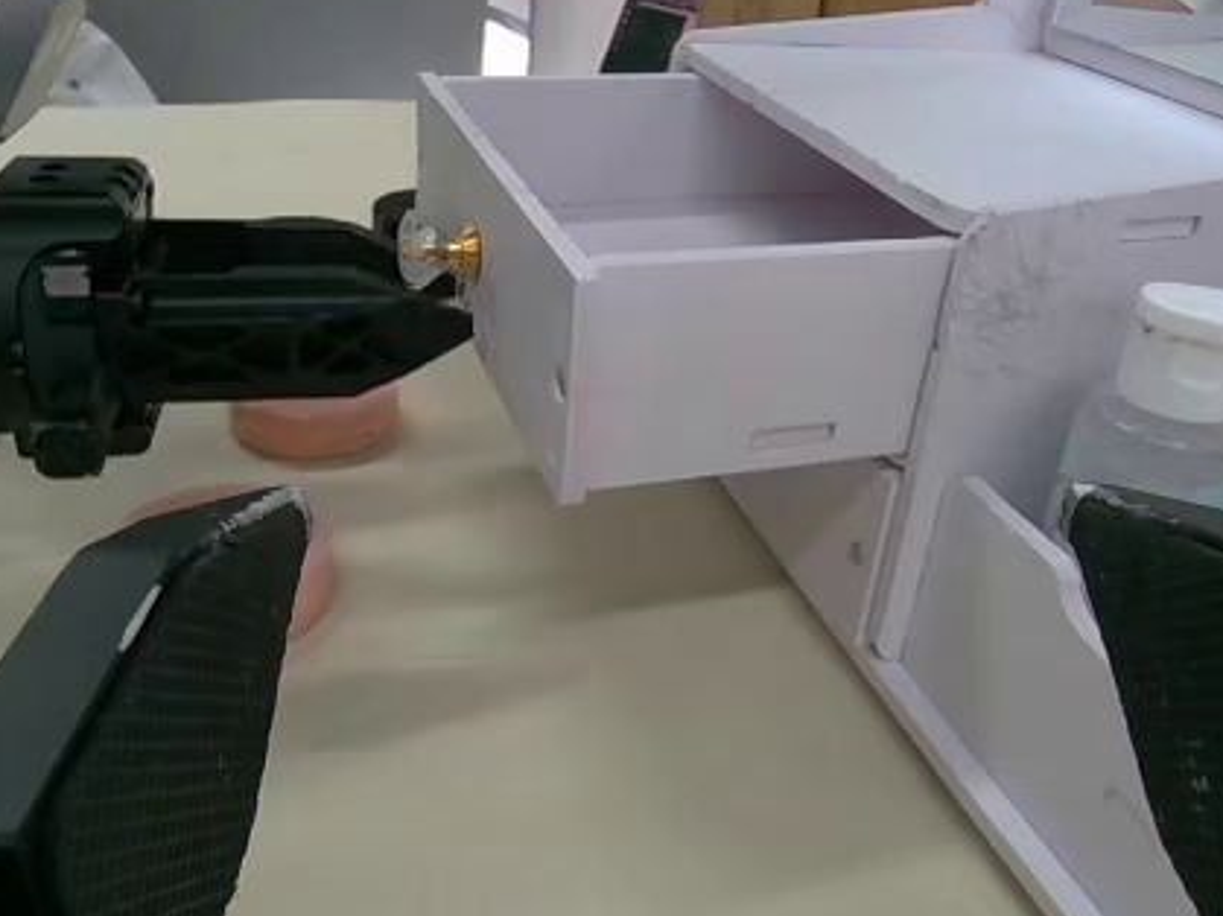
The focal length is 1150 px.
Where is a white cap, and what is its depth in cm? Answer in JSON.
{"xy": [1195, 339], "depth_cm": 20.3}
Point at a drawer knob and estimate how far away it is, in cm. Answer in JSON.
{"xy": [430, 252], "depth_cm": 26.3}
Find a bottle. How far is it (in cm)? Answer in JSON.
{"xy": [1163, 427], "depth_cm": 21.1}
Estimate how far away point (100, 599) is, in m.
0.072
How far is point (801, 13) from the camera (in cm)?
62.8
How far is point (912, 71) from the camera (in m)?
0.338
